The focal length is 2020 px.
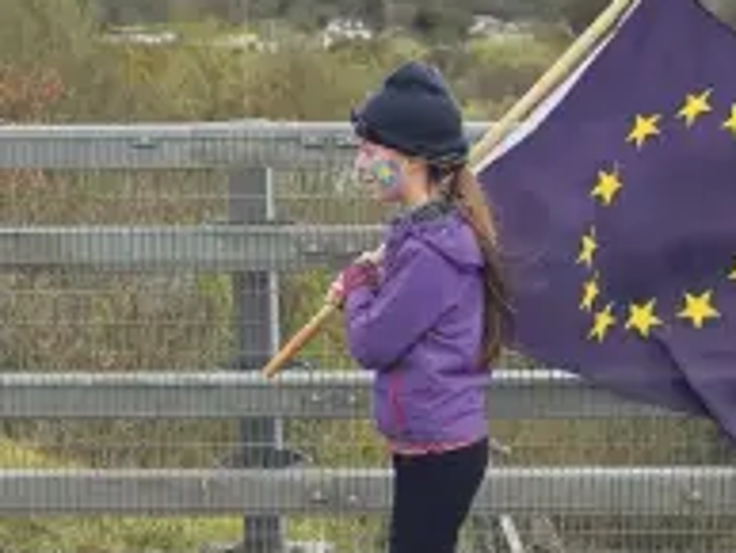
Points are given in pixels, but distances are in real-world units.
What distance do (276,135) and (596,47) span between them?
781 mm

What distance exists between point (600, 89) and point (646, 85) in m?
0.11

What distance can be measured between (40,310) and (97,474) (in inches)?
17.5

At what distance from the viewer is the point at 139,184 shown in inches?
201

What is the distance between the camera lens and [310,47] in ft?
74.7

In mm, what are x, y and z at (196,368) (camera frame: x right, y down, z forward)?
(-428, 230, 5102)

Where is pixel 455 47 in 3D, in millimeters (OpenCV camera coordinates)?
(1234, -3184, 28080)

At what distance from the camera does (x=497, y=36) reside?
32.2 metres

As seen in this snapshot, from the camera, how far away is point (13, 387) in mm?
4943

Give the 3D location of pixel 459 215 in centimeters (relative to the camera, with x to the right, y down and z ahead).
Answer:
(17, -12, 381)

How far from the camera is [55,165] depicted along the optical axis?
4864 millimetres

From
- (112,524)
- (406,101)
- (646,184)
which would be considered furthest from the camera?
(112,524)

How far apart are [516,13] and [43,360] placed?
33.3m

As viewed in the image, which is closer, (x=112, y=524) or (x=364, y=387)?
(x=364, y=387)

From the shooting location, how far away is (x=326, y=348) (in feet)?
17.8

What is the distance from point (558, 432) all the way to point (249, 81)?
13278 mm

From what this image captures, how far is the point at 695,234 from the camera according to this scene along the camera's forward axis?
4.67 meters

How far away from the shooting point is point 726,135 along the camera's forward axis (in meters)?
4.62

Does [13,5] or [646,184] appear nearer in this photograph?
[646,184]

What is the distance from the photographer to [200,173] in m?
5.12

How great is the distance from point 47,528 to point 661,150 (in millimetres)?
2519

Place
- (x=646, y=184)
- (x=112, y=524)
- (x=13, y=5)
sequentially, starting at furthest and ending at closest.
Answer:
(x=13, y=5) → (x=112, y=524) → (x=646, y=184)
